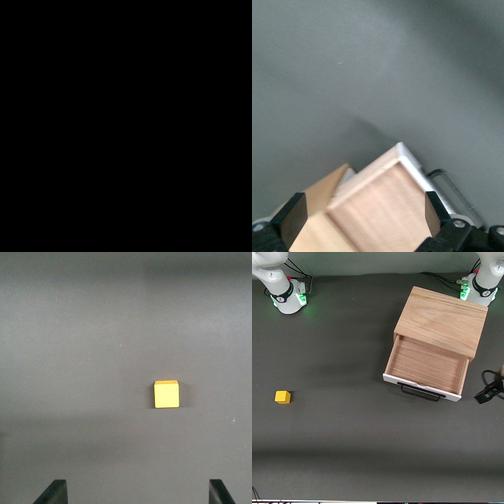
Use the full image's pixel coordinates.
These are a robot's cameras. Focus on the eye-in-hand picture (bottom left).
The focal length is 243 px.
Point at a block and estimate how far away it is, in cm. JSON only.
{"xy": [166, 393], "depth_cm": 50.0}
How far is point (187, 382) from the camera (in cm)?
54.7
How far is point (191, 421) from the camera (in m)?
0.57
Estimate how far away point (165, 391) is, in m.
0.50
